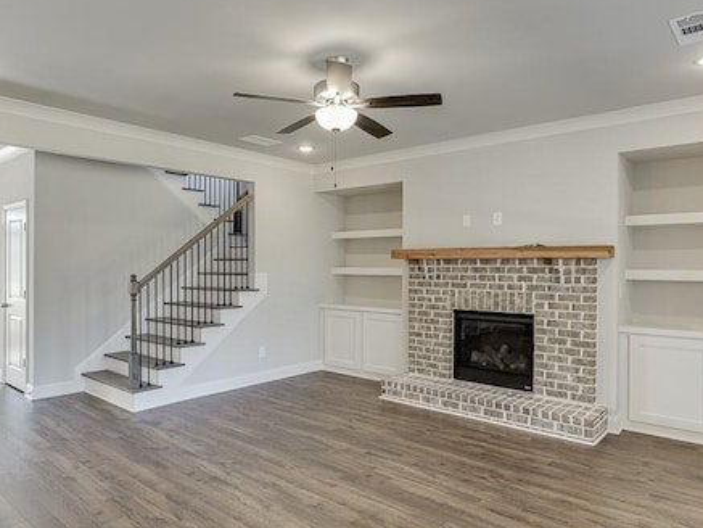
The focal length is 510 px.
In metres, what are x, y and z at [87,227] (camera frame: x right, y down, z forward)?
(-3.00, -0.41, 5.60)

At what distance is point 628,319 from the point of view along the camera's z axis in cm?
512

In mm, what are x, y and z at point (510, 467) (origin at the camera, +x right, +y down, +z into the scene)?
(1136, 1471, 3814)

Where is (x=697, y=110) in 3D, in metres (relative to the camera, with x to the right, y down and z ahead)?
(2.80, -1.25, 4.46)

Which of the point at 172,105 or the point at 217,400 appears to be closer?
the point at 172,105

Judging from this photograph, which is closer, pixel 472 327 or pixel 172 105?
pixel 172 105

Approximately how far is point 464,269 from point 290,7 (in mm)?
3518

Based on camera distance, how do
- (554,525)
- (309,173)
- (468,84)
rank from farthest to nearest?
1. (309,173)
2. (468,84)
3. (554,525)

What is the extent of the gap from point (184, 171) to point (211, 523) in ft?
12.7

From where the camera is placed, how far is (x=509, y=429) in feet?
15.5

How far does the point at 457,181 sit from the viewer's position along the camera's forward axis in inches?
229

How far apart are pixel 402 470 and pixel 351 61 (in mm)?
2881

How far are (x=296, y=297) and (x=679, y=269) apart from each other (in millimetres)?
4157

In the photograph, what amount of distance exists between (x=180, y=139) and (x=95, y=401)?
9.61ft

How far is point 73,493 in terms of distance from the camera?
3.13 metres

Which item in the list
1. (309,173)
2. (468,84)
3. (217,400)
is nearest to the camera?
(468,84)

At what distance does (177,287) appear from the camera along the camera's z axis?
6526 millimetres

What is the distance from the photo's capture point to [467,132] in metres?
5.46

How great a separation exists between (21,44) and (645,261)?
5.52 m

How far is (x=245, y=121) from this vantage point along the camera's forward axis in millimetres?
4863

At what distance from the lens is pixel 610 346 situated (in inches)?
189

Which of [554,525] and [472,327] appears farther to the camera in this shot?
[472,327]

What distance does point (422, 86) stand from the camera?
406cm
